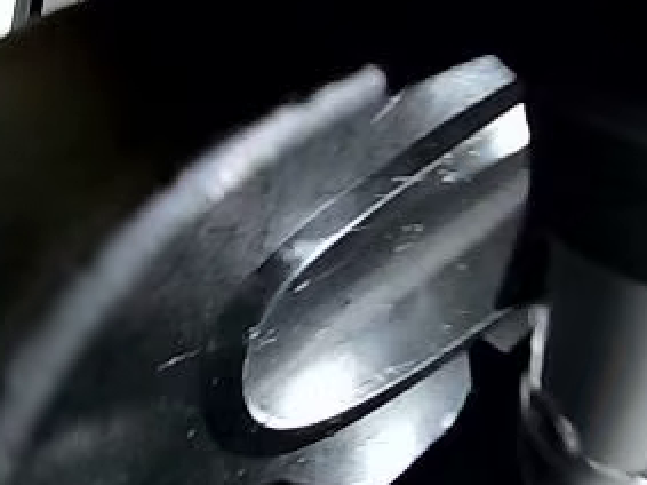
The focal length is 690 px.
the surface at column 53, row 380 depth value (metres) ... 0.08
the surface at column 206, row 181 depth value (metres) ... 0.08
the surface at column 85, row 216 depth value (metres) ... 0.08
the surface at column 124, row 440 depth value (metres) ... 0.09
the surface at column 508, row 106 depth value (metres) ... 0.11
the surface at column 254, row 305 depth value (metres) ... 0.10
